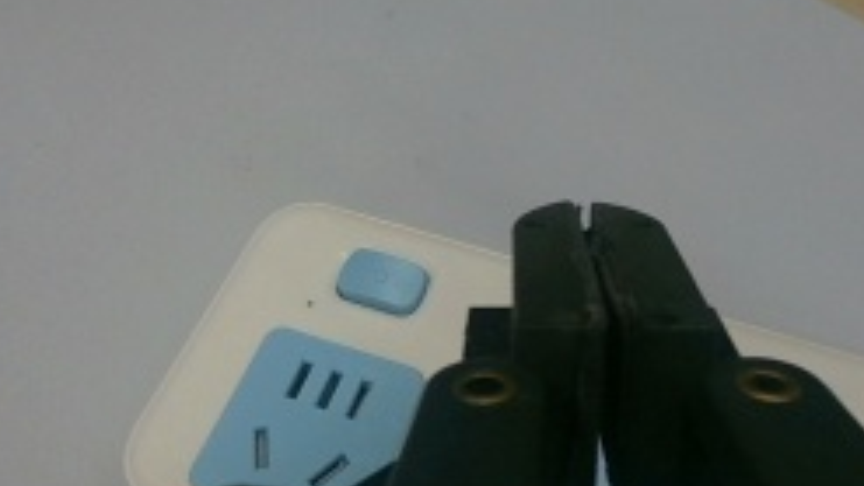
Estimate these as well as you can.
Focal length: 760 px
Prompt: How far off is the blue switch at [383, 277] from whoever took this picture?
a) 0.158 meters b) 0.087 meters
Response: a) 0.158 meters

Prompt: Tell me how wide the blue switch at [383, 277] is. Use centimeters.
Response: 1.2 centimeters

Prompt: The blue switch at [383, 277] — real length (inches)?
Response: 0.7 inches

